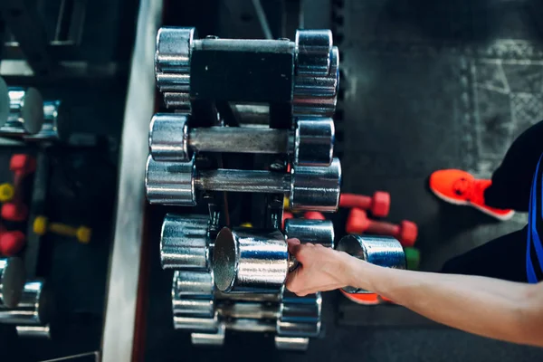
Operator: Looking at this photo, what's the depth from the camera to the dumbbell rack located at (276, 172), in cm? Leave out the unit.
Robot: 98
